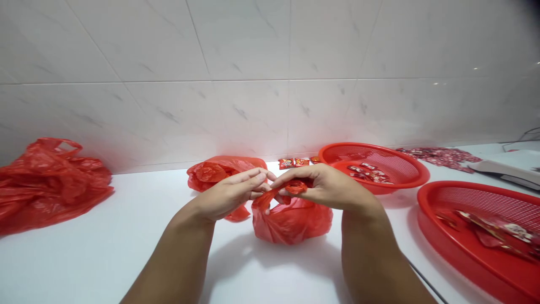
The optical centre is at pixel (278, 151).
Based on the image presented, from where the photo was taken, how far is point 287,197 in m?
0.212

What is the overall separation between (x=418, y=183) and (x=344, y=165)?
0.255 metres

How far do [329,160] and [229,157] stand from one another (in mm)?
475

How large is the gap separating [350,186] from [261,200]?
13.5cm

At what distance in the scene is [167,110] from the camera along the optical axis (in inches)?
18.12

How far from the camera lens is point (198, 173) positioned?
41.4cm

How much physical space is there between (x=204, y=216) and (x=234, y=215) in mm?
236

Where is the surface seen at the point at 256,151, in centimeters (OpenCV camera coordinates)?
(-10.3, -0.3, 63.1)

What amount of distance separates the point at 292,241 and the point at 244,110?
1.718 feet

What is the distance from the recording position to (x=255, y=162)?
1.740 feet

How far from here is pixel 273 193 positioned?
0.214m

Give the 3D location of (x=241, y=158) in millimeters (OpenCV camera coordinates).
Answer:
(-146, 36, 524)

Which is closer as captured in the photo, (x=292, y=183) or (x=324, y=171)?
(x=324, y=171)

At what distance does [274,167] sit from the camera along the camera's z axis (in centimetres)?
65.1

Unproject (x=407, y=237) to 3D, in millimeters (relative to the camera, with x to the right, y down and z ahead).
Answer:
(365, 322, 377)

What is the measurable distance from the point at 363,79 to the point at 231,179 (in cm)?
62.0

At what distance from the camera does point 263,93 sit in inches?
18.26

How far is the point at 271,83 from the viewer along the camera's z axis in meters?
0.448

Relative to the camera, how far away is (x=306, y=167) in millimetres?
194
